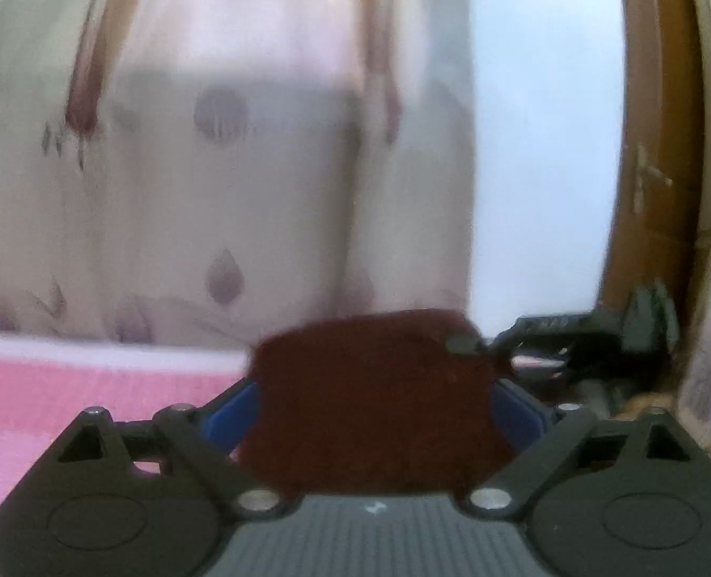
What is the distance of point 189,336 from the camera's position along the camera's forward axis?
1.797 feet

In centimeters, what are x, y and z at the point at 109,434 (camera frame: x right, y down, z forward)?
(-5.8, 3.4, 7.6)

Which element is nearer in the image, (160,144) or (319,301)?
(160,144)

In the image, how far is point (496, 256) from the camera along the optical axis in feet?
2.22

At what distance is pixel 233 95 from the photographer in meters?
0.47

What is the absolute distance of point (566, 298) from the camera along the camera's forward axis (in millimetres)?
769

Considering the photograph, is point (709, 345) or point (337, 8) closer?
point (337, 8)

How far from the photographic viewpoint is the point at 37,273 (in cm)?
42.9

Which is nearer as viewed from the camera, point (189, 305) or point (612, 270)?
point (189, 305)

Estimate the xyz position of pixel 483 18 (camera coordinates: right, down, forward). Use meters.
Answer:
(0.207, -0.455, 0.536)

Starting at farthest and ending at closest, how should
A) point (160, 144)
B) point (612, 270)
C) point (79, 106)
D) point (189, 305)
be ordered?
1. point (612, 270)
2. point (189, 305)
3. point (160, 144)
4. point (79, 106)

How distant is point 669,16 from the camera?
637mm

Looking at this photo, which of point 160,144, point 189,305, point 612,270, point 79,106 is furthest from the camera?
point 612,270

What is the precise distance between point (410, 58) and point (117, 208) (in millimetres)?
455

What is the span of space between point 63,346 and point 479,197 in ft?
2.26

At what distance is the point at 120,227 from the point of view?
0.47 meters

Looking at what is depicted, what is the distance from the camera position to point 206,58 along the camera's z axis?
0.44 metres

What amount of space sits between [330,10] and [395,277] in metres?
0.42

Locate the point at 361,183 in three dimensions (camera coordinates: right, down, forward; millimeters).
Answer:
(7, -137, 517)

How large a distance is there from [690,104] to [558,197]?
64.7 cm

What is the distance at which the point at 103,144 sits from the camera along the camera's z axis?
16.47 inches

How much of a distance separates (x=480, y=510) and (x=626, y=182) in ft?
3.10

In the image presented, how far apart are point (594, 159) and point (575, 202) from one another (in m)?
0.11
